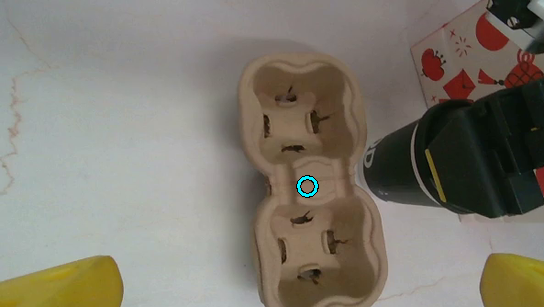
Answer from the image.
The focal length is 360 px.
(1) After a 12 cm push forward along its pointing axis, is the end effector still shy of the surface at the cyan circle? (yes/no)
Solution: Yes
